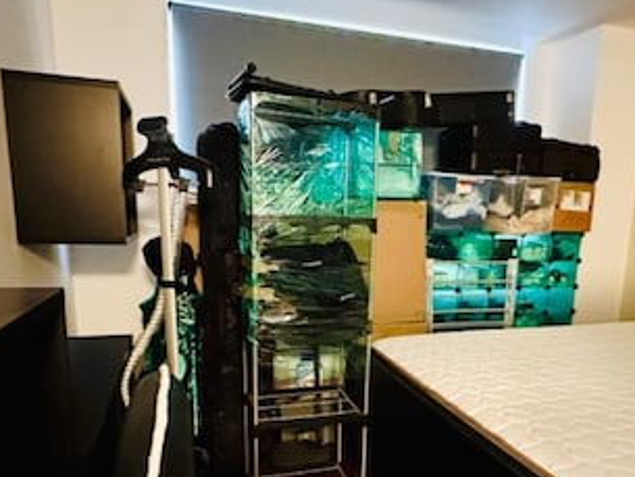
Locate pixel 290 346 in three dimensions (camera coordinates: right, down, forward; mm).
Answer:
(-105, 461, 2103)

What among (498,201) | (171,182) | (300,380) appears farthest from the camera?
(498,201)

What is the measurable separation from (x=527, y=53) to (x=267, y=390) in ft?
8.56

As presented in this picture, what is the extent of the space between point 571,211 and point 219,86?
6.56 feet

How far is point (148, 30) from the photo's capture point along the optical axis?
268 centimetres

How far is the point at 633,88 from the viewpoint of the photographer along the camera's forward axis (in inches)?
116

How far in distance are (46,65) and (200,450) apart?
1.75 meters

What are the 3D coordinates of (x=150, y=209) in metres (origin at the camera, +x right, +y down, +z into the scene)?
(-0.80, -0.11, 2.70)

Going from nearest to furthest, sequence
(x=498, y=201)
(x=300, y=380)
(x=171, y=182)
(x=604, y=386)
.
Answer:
1. (x=604, y=386)
2. (x=171, y=182)
3. (x=300, y=380)
4. (x=498, y=201)

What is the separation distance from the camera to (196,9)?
112 inches

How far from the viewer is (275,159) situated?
2.10m

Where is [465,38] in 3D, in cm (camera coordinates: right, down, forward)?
(89, -114, 319)

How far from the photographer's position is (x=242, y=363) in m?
2.17

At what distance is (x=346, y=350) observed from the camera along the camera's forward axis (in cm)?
225

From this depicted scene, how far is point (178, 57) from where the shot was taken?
2822 mm

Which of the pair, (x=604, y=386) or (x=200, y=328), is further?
(x=200, y=328)

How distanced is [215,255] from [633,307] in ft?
8.38

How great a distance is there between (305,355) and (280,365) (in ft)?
0.39

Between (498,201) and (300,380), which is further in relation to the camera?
(498,201)

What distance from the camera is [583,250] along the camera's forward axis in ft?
9.94

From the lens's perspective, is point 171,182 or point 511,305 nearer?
point 171,182

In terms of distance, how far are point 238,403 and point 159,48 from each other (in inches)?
66.0

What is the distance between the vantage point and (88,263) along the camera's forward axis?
8.67 feet
